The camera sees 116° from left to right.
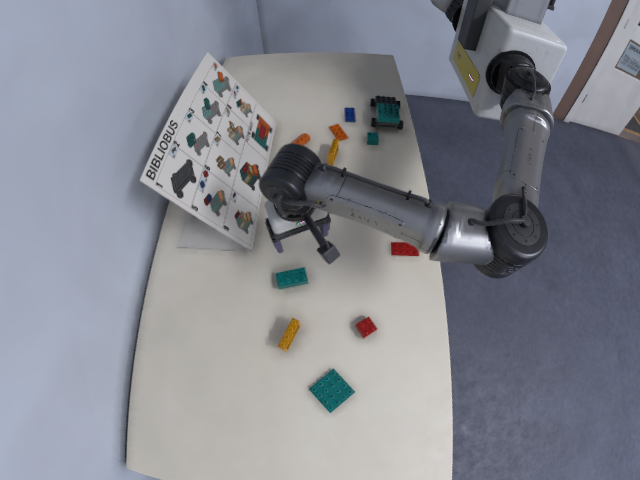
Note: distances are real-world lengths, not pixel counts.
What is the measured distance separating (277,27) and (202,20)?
3.281ft

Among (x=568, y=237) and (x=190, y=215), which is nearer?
(x=190, y=215)

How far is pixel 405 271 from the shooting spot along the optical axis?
672 mm

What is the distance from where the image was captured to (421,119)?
1980 millimetres

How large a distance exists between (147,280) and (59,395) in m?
0.374

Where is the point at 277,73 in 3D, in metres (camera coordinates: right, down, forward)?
(-0.154, -0.602, 1.029)

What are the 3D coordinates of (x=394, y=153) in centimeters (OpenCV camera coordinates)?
(20.5, -23.8, 83.2)

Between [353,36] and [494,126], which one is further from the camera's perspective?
[494,126]

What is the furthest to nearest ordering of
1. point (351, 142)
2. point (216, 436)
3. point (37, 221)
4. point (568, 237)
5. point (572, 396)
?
1. point (568, 237)
2. point (572, 396)
3. point (351, 142)
4. point (216, 436)
5. point (37, 221)

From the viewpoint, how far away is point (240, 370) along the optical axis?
0.580 metres

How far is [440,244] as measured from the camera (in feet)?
1.241

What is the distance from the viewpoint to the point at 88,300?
18.49 inches

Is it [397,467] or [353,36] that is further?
[353,36]

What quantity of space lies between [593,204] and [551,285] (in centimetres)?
88.3

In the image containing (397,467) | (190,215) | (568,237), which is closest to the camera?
(397,467)

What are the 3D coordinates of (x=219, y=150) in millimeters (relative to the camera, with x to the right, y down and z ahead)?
(-223, -199, 660)

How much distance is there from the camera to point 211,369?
1.901 ft

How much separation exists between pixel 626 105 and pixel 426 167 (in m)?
2.303

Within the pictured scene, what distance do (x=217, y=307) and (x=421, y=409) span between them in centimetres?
46.9

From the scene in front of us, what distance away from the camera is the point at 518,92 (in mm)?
481

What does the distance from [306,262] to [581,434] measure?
1714 millimetres

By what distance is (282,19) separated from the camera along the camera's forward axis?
1.615 m

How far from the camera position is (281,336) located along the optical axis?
24.11 inches
